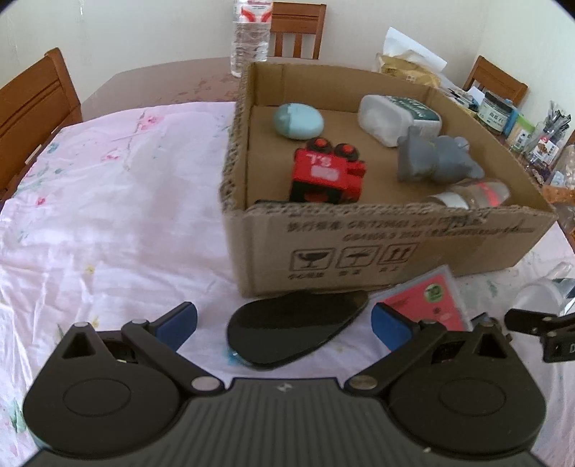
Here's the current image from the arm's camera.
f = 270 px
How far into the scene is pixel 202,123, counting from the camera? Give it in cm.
27.8 cm.
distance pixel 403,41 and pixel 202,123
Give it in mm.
410 mm.
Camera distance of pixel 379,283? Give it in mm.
158 mm.
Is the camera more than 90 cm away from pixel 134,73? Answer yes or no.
No.
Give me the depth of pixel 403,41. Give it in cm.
36.3 cm.
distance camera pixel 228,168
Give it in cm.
11.5 cm.
